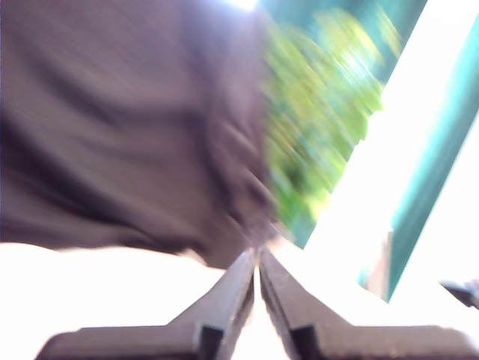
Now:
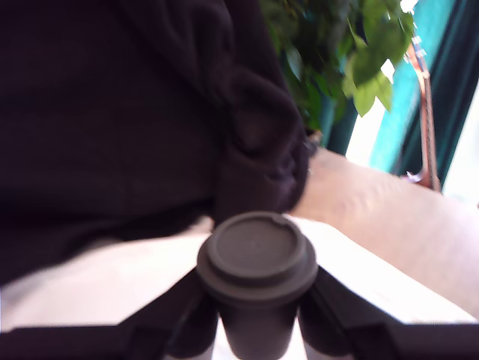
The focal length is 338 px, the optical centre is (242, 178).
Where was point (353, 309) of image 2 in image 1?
on the gripper
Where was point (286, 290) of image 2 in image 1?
moved
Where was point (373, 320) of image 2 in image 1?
on the gripper
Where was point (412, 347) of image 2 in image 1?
on the gripper
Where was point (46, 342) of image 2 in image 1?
on the gripper
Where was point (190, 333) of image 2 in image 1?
on the gripper
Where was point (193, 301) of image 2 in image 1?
on the gripper
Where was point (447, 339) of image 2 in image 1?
on the gripper
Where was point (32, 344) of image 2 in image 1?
on the gripper
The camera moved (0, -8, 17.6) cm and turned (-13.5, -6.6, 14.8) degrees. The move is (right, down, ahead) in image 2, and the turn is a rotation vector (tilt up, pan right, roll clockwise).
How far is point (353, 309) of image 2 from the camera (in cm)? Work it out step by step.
Same point in image 1: it moves with the camera, so can't triangulate
Depth by eye ~ 8.4 cm
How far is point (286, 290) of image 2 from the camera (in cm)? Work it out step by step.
Same point in image 1: it moved, so can't triangulate
Depth by eye ~ 8.2 cm
